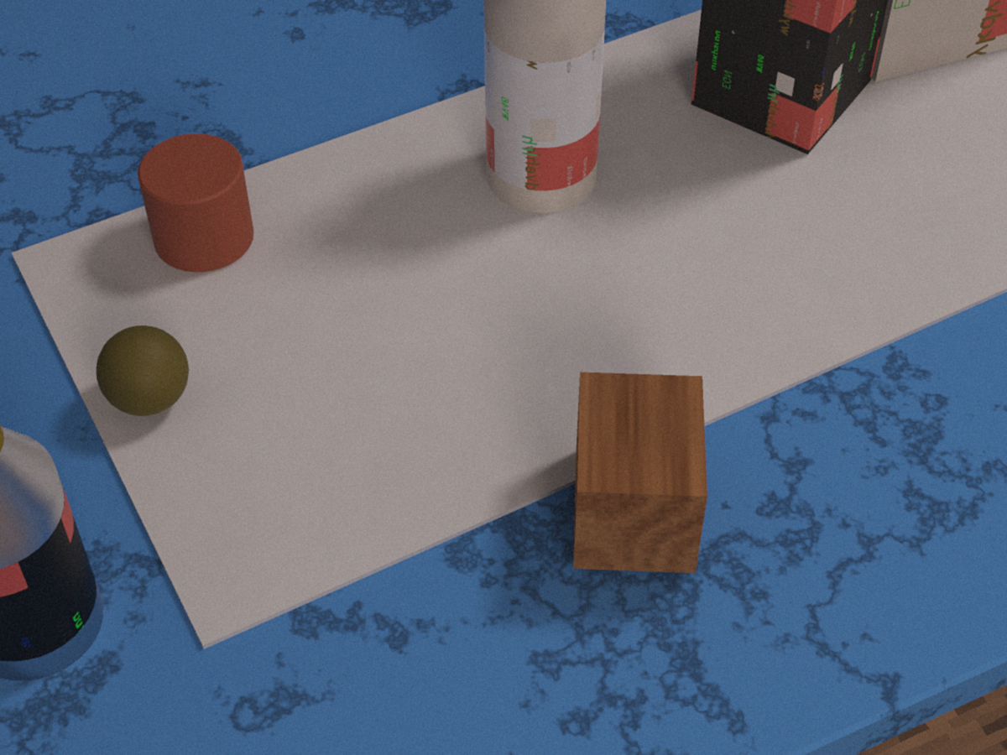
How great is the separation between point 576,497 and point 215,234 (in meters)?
0.24

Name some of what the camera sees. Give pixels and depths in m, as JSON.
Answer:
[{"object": "block", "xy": [639, 472], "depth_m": 0.639}, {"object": "ball", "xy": [142, 370], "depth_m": 0.698}]

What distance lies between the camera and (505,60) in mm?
745

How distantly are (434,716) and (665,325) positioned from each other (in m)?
0.23

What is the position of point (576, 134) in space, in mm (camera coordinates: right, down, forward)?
(34, -115, 776)

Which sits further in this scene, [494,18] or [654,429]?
[494,18]

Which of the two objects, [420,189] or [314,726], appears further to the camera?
[420,189]

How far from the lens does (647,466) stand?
640 mm

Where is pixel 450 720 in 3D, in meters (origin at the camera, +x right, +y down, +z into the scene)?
(-0.021, 0.132, 0.632)

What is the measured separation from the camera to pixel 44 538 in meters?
0.59

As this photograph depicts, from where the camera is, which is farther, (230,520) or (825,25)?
(825,25)

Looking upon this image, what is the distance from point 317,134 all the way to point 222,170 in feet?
0.33

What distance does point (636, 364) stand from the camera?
745 mm

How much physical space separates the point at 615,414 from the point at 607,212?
0.18m

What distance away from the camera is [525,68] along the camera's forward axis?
2.433ft

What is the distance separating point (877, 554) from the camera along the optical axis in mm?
681

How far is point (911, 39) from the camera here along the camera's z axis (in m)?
0.86

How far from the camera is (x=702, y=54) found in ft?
2.73
